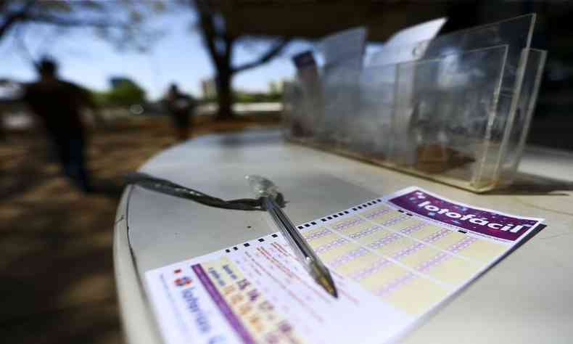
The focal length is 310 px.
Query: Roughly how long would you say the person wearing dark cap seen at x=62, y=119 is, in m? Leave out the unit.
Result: 1.72
